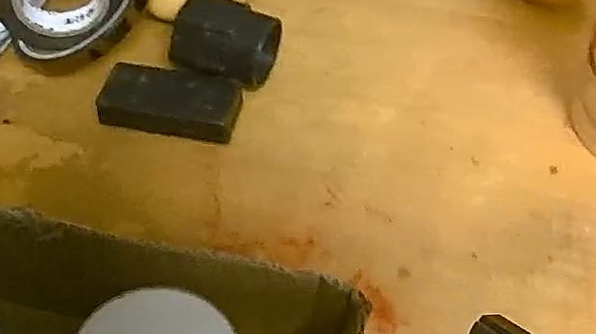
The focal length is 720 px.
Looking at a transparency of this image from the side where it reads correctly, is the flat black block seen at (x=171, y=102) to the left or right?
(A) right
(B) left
(B) left
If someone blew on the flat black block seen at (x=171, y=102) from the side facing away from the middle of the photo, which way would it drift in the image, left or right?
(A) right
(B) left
(A) right
